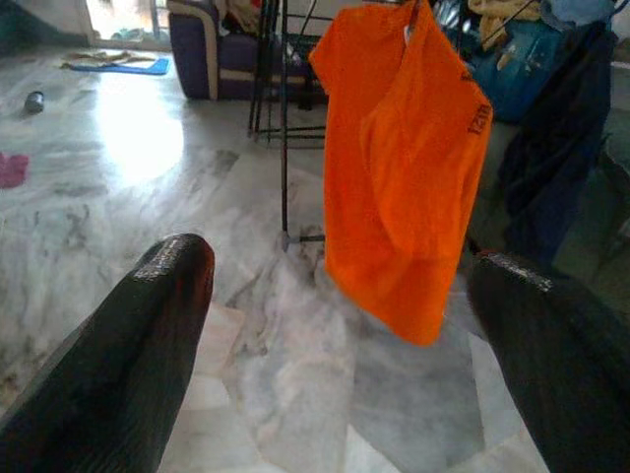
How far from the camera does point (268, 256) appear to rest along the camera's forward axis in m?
1.203

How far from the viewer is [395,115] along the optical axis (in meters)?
0.656

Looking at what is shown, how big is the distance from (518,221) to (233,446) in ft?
2.451

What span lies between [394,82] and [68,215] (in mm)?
1095

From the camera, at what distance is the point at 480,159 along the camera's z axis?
603 mm

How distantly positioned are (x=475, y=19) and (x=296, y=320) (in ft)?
3.469

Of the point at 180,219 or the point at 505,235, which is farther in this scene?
the point at 180,219

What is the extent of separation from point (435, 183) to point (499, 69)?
0.730 metres

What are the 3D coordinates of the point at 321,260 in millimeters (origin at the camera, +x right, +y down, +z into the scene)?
(6, 77, 1214)

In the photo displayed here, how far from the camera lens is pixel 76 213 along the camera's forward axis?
1.258 metres

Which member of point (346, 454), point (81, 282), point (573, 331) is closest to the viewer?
point (573, 331)

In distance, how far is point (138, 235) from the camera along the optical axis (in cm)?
121.1

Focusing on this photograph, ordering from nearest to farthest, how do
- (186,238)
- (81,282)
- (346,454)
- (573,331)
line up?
(573,331)
(186,238)
(346,454)
(81,282)

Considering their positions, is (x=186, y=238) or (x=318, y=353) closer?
(x=186, y=238)

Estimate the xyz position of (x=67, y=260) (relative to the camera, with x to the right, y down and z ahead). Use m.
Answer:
(-0.690, 0.070, 1.093)

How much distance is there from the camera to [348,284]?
0.930m

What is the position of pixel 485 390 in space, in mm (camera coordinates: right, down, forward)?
(389, 364, 937)

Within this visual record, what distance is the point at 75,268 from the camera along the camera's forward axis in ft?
3.522

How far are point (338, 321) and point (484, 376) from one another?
37.7 centimetres

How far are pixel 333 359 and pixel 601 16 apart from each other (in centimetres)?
110.8

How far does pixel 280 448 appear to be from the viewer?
78.2cm

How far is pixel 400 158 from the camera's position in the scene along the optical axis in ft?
2.206

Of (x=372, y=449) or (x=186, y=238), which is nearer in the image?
(x=186, y=238)
